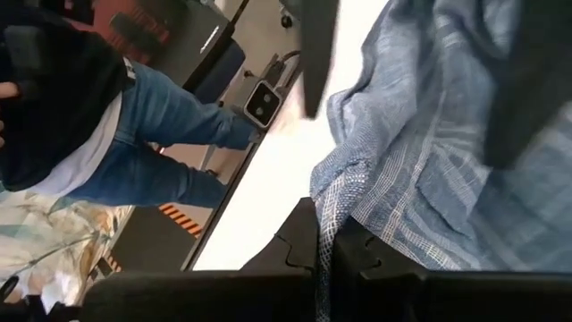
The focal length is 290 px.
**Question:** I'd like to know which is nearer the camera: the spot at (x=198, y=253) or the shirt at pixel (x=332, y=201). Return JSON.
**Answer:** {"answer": "shirt at pixel (x=332, y=201)"}

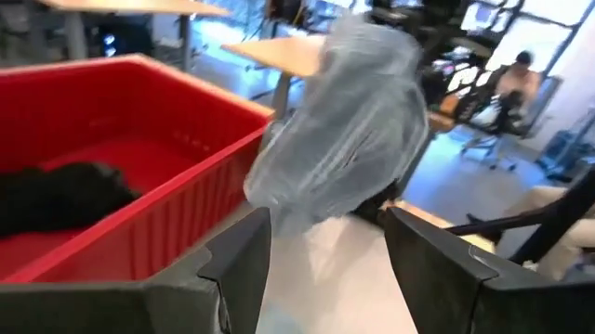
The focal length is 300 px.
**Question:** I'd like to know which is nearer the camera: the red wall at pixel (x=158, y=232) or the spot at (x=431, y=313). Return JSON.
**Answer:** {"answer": "spot at (x=431, y=313)"}

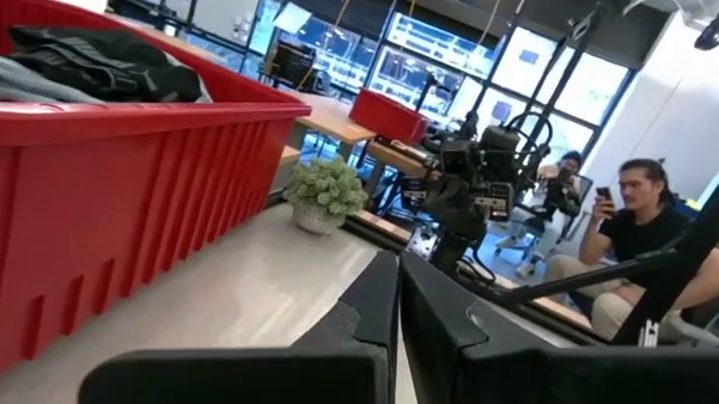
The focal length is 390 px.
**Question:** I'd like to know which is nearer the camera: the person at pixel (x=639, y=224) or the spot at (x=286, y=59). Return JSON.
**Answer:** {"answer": "person at pixel (x=639, y=224)"}

